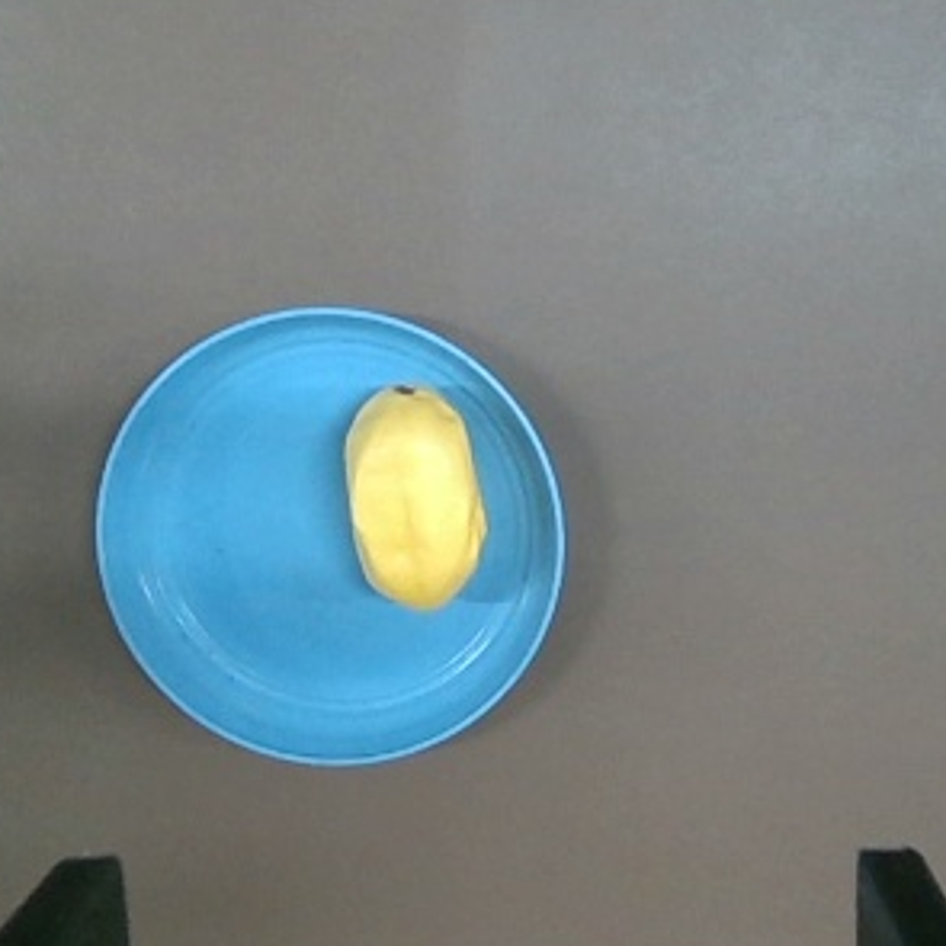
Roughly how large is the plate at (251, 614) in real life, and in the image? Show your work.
True size ≈ 19.6 cm
Edges: (97, 535), (562, 535)
Size in pixels = 562 - 97 = 465 px
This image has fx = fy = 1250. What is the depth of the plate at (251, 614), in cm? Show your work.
Distance = focal length * true size / size in pixels = 1250 * 19.6 / 465 = 52.7 cm
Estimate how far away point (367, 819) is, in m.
0.566
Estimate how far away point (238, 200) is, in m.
0.525
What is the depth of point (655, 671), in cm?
55.5
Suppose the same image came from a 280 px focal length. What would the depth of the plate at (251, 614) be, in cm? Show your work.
Distance = focal length * true size / size in pixels = 280 * 19.6 / 465 = 11.8 cm
